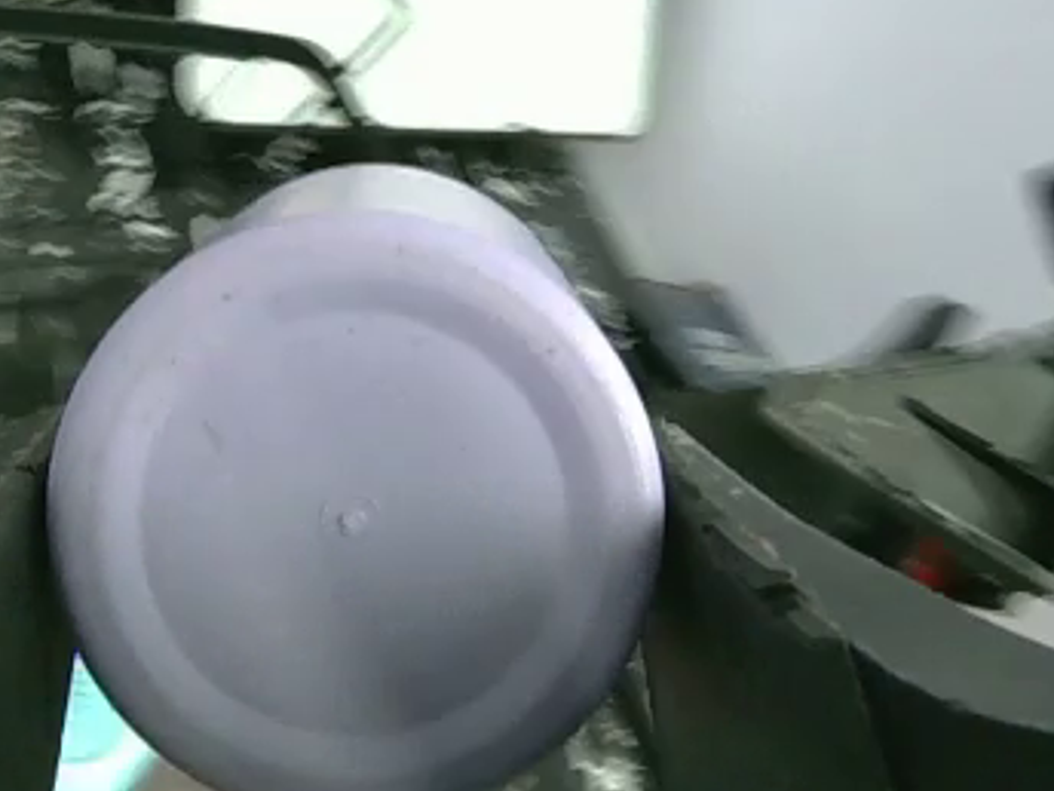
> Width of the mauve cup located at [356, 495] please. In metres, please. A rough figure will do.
Approximately 0.06 m
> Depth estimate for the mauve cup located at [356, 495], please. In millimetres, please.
Approximately 115 mm
